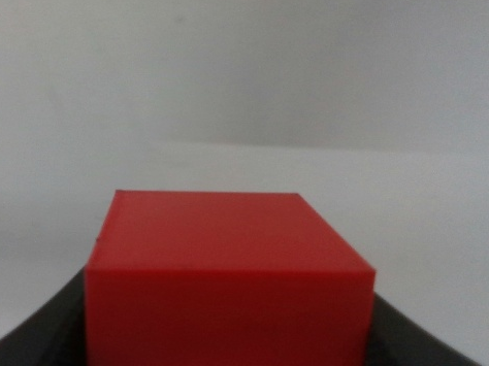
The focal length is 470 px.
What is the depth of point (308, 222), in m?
0.141
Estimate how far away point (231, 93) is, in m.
0.183
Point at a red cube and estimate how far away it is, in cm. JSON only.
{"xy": [227, 278], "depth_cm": 9.6}
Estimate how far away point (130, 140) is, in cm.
18.8
